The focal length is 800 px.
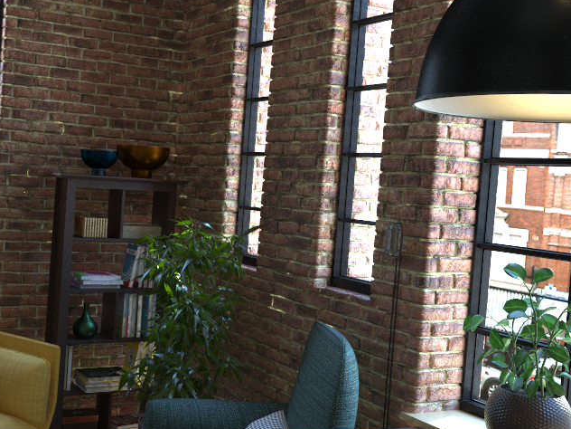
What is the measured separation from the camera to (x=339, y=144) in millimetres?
3857

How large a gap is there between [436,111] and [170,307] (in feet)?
7.76

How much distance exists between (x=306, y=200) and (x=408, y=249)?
0.74 meters

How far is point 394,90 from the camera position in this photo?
3.41 m

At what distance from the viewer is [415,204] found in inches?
129

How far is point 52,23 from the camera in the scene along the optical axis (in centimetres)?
463

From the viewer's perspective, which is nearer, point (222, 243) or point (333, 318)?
point (333, 318)

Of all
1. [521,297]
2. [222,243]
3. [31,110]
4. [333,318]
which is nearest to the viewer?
[521,297]

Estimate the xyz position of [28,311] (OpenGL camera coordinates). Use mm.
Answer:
(-1545, -588, -4660)

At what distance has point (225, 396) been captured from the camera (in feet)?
14.7

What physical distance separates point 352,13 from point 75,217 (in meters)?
1.99

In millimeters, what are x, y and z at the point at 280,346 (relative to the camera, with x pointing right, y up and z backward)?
(-26, -662, -4040)

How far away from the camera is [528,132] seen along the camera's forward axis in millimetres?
3202

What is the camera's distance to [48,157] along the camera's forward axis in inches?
184

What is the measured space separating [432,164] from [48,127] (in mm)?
2477

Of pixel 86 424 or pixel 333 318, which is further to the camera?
pixel 86 424

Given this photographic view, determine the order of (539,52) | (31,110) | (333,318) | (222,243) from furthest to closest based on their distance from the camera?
(31,110)
(222,243)
(333,318)
(539,52)

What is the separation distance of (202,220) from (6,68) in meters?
1.46

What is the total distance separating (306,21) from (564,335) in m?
1.90

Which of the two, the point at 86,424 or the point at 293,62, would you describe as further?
the point at 86,424

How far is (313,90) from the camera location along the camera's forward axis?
12.7ft

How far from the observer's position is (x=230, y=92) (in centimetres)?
456

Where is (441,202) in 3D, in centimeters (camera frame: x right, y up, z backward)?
(61, 5, -323)
